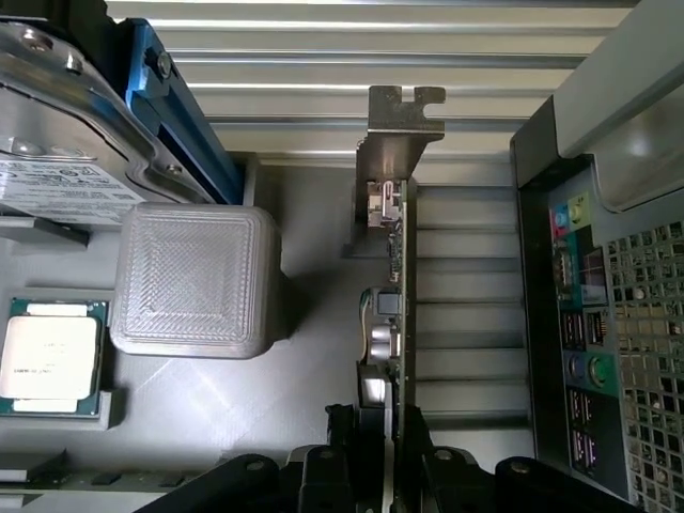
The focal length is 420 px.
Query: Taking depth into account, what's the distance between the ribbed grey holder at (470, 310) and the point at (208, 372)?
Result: ~13.8 cm
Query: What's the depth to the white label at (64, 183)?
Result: ~13.9 cm
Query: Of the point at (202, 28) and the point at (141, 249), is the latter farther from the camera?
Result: nope
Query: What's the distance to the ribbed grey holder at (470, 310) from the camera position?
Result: ~22.1 cm
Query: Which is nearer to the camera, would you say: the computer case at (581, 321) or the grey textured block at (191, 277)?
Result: the grey textured block
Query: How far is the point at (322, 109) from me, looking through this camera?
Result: ~23.9 cm
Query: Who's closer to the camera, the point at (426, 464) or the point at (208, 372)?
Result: the point at (426, 464)
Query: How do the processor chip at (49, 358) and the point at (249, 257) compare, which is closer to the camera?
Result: the point at (249, 257)
